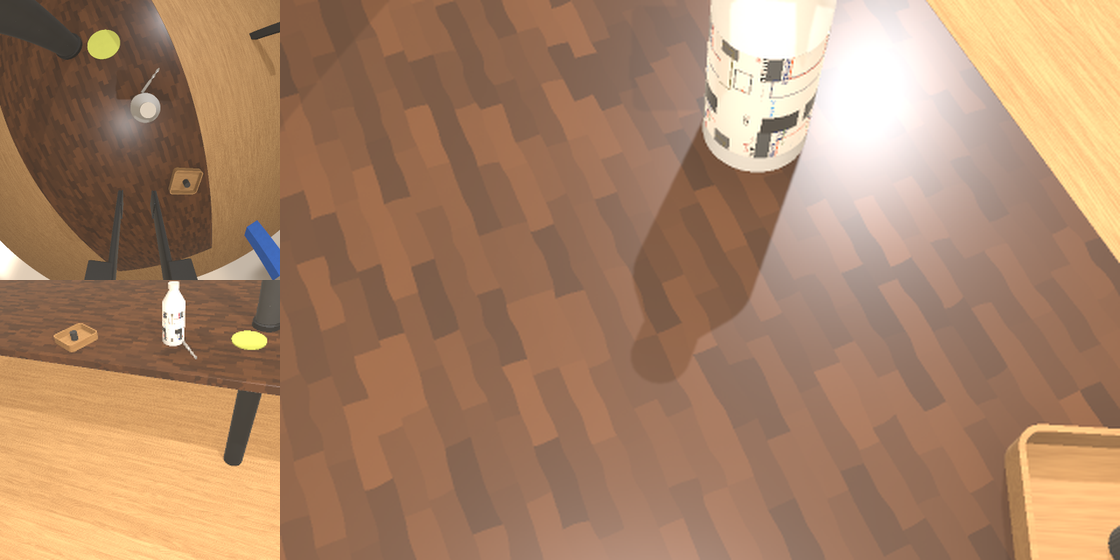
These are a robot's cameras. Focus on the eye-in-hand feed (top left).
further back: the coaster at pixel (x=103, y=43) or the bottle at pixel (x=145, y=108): coaster
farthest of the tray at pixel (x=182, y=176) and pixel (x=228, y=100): pixel (x=228, y=100)
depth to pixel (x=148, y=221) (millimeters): 576
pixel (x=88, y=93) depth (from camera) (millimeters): 408
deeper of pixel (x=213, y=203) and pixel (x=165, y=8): pixel (x=213, y=203)
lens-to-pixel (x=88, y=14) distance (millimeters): 325
